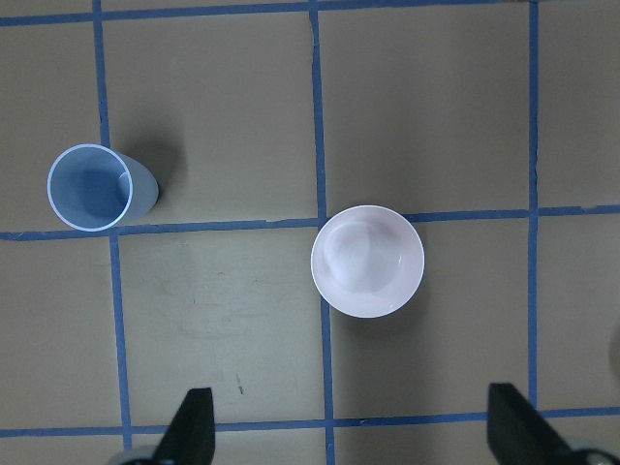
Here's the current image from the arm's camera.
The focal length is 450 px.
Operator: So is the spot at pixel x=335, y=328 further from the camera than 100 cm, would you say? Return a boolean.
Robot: false
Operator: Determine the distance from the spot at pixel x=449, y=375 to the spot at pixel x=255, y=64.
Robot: Looks like 42.0 cm.
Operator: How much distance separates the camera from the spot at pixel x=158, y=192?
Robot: 51.0 cm, roughly.
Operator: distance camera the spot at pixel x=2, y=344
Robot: It's about 52.4 cm away.
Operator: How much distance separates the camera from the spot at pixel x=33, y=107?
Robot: Depth: 50.4 cm.
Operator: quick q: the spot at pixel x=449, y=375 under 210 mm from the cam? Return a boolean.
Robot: false
